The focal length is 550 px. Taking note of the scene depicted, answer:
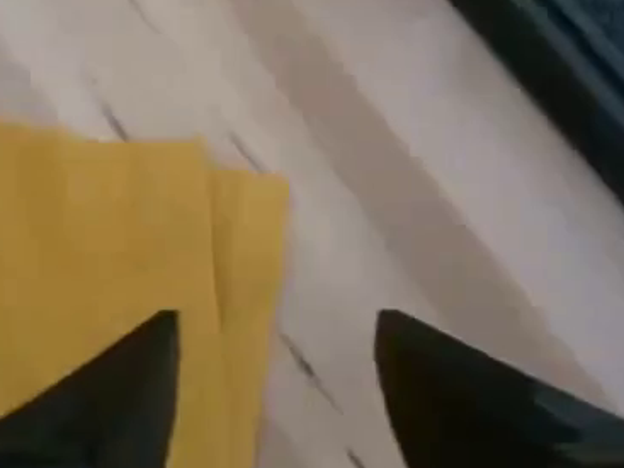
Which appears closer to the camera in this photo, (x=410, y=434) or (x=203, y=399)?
(x=410, y=434)

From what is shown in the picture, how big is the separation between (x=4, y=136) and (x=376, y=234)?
0.119 m

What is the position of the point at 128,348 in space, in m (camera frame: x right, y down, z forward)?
(-0.028, 0.017, 0.081)

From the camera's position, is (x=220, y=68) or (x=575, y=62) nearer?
(x=220, y=68)

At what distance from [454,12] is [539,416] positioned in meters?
0.175

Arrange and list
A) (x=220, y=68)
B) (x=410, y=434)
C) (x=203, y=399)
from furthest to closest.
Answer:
(x=220, y=68), (x=203, y=399), (x=410, y=434)

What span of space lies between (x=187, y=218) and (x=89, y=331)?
4.3 centimetres

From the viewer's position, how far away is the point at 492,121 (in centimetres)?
20.2

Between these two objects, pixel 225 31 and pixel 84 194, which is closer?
pixel 84 194

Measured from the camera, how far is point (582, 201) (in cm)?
20.5

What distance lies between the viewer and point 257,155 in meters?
0.175

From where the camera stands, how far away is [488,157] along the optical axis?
0.652 ft

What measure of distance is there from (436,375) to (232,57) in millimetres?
132

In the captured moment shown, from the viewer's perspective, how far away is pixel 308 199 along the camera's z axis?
0.177 meters

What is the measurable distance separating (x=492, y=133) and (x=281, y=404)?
0.383 ft

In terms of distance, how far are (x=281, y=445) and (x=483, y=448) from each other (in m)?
0.095

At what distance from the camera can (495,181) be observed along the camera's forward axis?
0.197 metres

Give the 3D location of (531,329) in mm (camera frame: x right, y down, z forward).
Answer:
(69, 30, 188)

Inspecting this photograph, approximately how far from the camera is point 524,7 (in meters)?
0.201

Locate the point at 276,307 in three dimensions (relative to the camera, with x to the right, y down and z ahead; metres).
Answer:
(-0.011, 0.022, 0.166)

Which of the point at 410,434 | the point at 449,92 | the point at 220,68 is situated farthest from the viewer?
the point at 449,92

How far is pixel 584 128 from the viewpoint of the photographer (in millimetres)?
206

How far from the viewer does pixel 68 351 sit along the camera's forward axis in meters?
0.145
